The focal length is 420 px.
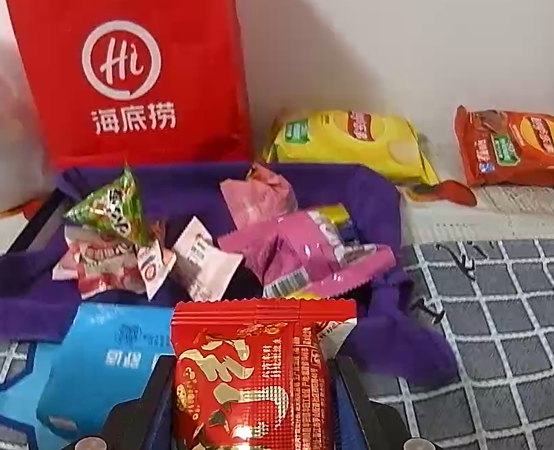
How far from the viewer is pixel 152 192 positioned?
436mm

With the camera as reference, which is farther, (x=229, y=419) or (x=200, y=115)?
(x=200, y=115)

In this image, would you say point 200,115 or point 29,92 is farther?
point 29,92

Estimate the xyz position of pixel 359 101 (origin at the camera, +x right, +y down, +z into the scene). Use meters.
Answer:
(0.107, -0.160, 0.525)

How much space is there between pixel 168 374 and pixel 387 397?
0.196m

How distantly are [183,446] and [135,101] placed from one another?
378mm

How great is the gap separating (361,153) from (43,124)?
35.2cm

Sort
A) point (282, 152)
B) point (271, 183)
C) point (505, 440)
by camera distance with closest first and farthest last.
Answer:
point (505, 440) < point (271, 183) < point (282, 152)

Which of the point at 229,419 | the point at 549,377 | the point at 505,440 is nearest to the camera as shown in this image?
the point at 229,419

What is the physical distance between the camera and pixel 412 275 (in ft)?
1.092

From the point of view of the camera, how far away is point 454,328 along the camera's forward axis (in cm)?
28.7

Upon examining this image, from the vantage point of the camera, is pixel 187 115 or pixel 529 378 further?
pixel 187 115

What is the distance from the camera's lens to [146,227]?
340 mm

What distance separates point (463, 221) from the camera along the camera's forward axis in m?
0.399

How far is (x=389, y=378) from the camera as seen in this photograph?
0.864ft

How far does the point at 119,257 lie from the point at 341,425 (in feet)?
0.898

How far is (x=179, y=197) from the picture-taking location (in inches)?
17.08

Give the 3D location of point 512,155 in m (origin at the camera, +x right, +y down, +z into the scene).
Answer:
(0.277, -0.086, 0.441)

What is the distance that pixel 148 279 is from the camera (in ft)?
1.004

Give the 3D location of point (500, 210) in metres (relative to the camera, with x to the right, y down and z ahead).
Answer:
(0.243, -0.020, 0.415)

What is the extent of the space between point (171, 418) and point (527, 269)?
347 mm

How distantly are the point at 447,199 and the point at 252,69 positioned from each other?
0.914 feet

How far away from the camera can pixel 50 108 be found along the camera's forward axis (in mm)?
402
